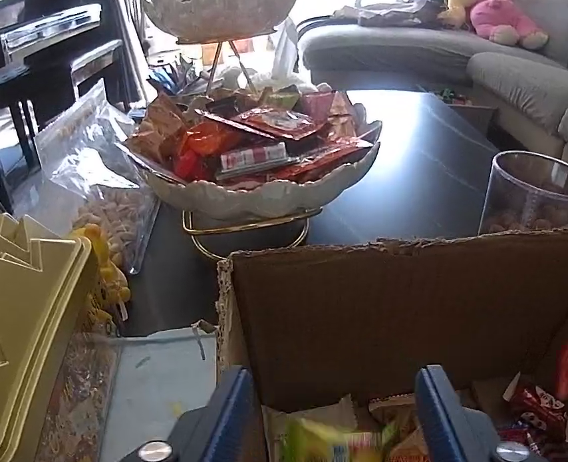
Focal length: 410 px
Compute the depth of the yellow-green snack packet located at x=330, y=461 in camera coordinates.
about 18.7 cm
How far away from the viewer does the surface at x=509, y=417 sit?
about 23.7 cm
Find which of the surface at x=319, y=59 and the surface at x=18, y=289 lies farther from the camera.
the surface at x=319, y=59
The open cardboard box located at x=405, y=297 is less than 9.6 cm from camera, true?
no
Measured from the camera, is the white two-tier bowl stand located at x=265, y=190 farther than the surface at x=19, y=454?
yes
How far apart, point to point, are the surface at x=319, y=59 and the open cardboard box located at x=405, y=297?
about 170.1 cm
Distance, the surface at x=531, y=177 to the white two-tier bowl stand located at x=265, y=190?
about 24.2 cm
